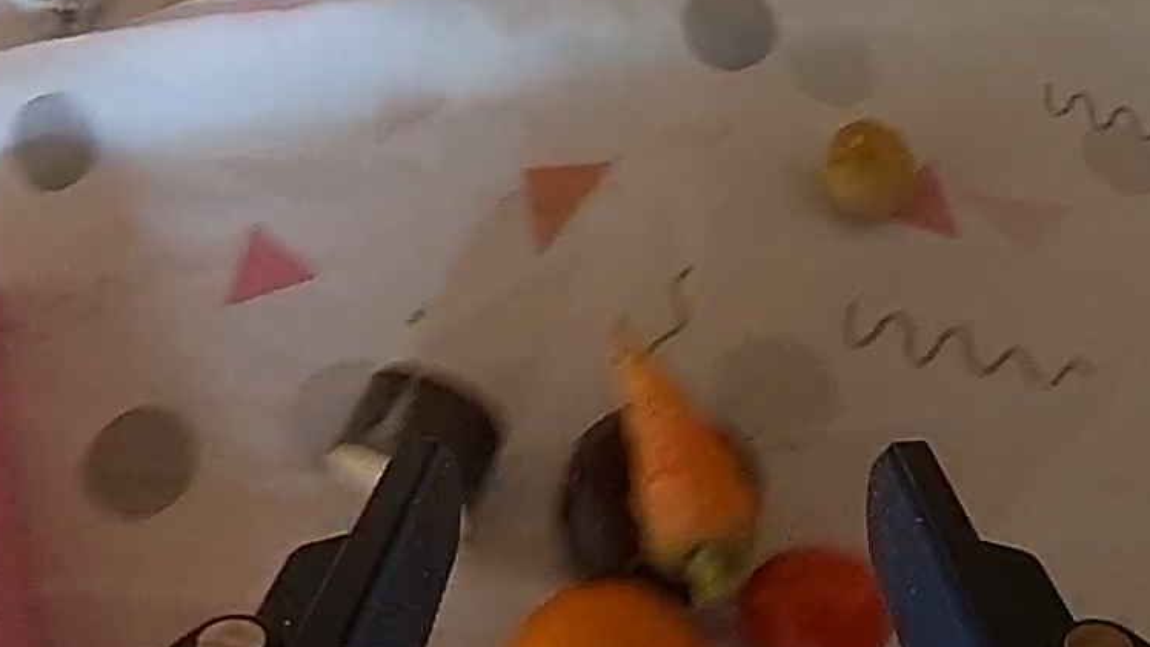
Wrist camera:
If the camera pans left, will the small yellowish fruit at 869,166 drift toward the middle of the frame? no
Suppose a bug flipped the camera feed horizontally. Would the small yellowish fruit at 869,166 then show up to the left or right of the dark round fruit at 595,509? left
